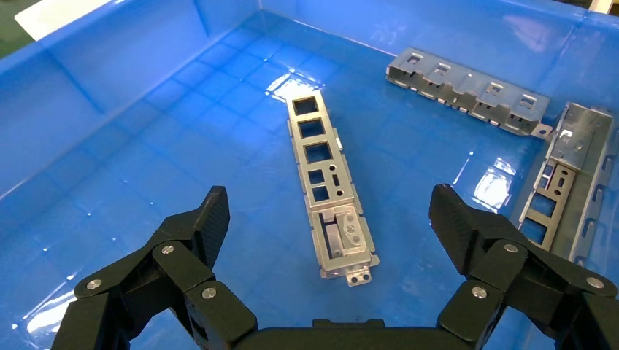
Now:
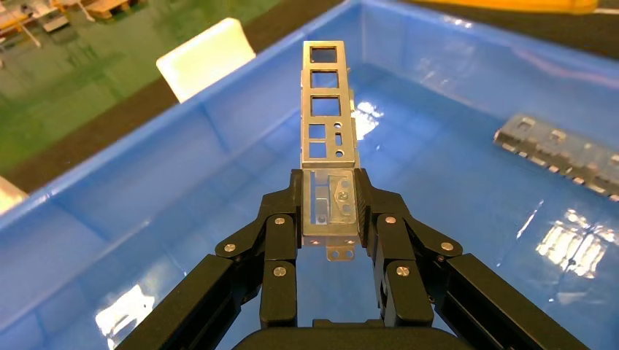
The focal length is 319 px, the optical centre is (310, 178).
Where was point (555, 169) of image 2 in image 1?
[442, 101]
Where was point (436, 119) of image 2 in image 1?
[332, 62]
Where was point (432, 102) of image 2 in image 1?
[328, 45]
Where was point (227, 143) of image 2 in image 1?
[100, 102]
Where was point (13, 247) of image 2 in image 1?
out of view
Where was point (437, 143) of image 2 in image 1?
[332, 85]
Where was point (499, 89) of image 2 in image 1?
[388, 25]
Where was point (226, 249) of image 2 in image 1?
on the gripper
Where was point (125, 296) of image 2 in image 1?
out of view
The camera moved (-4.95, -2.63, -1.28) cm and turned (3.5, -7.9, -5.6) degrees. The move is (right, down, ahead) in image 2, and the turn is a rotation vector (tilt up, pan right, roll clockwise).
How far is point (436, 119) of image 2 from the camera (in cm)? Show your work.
Match in image 1: (332, 62)
Lens distortion: small
With the camera's turn undone = (332, 62) rotated by (-3.5, 7.9, 5.6) degrees = (386, 86)
Parallax in x = 386 - 436 = -50 px
Pixels from centre = 386 - 310 = 76 px
Depth = (focal length * move right - pixels from centre * move ahead) / parallax = (319 * (-4.95) - 76 * (-1.28)) / (-50) = (-1579.05 - (-97.28)) / (-50) = -1481.77 / (-50) = 29.6 cm
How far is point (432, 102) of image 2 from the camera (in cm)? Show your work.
Match in image 1: (328, 45)
Lens distortion: small
With the camera's turn undone = (328, 45) rotated by (-3.5, 7.9, 5.6) degrees = (384, 69)
Parallax in x = 384 - 432 = -48 px
Pixels from centre = 384 - 310 = 74 px
Depth = (focal length * move right - pixels from centre * move ahead) / parallax = (319 * (-4.95) - 74 * (-1.28)) / (-48) = (-1579.05 - (-94.72)) / (-48) = -1484.33 / (-48) = 30.9 cm
